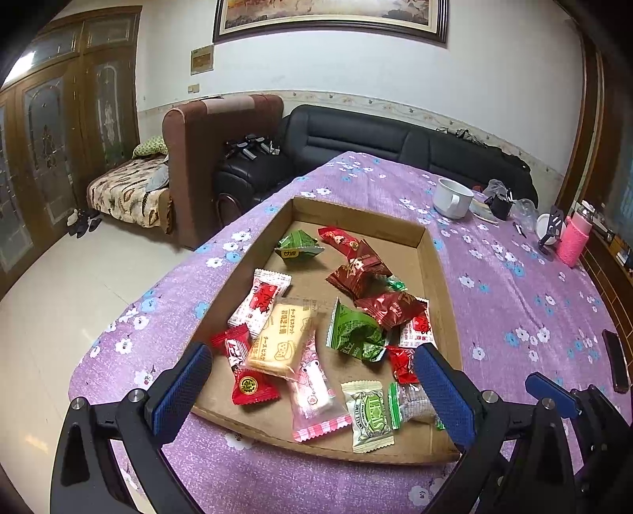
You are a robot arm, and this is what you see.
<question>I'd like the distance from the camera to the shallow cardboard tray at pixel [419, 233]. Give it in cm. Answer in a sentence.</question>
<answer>Along the camera's viewing axis, the shallow cardboard tray at pixel [419, 233] is 32.7 centimetres out.</answer>
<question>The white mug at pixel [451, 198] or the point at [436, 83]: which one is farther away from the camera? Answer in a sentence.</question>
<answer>Between the white mug at pixel [451, 198] and the point at [436, 83], the one lying at greater depth is the point at [436, 83].</answer>
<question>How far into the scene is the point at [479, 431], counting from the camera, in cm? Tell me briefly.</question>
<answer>The point at [479, 431] is at a depth of 4.9 centimetres.</answer>
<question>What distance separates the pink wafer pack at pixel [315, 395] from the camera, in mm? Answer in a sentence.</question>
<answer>The depth of the pink wafer pack at pixel [315, 395] is 152 millimetres.</answer>
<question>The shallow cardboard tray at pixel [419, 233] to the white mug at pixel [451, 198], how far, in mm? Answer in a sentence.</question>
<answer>Measured in 3D, the distance from the shallow cardboard tray at pixel [419, 233] to the white mug at pixel [451, 198] is 168 millimetres.</answer>
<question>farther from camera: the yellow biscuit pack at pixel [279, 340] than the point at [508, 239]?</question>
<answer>no</answer>
